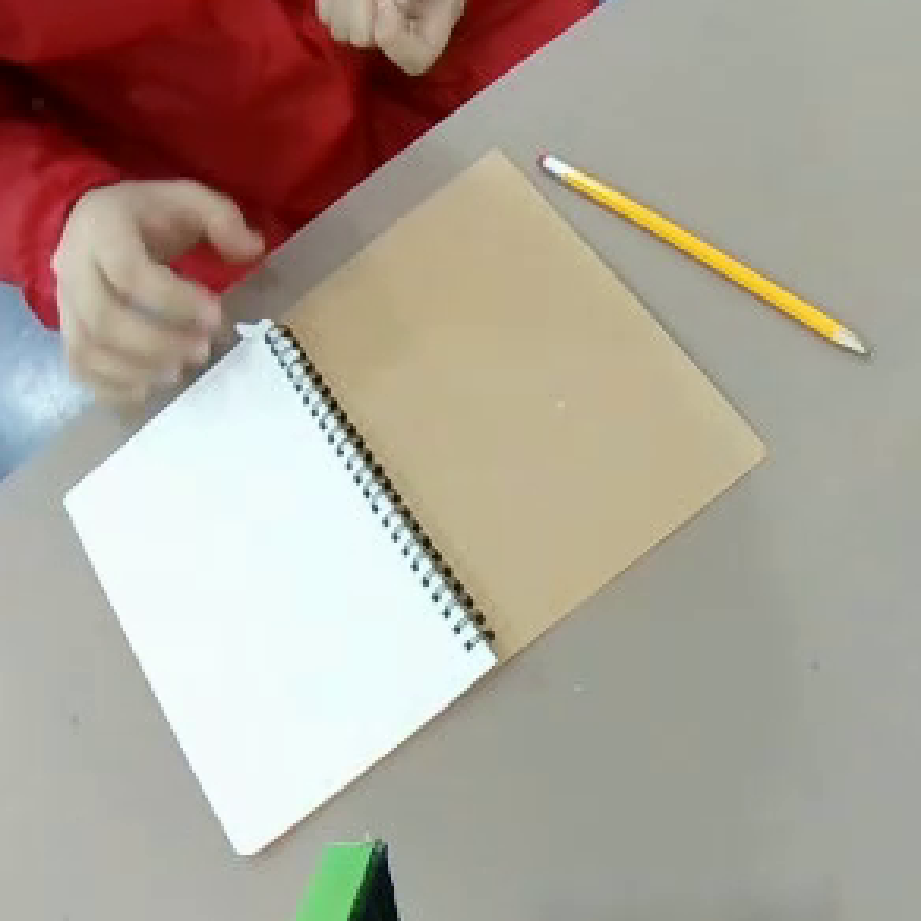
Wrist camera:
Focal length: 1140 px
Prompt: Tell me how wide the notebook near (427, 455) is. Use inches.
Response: 11.1 inches

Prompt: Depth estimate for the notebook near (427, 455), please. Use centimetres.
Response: 49.5 centimetres

